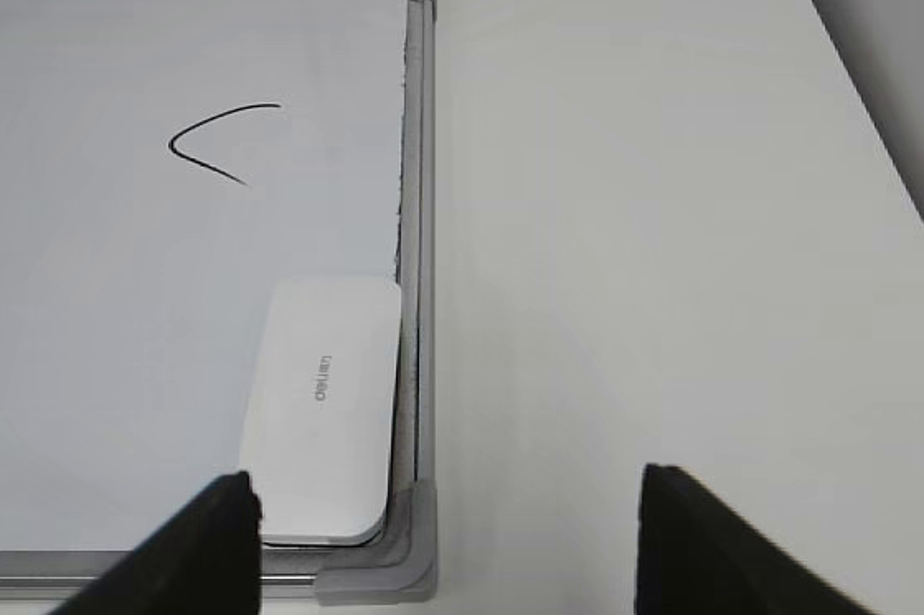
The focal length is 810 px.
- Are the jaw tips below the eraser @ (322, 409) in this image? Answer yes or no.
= yes
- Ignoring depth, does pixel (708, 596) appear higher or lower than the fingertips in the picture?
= lower
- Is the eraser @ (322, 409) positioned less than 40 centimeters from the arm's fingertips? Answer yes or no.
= yes
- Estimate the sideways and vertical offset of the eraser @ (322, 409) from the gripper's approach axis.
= left by 5.0 centimeters, down by 9.5 centimeters
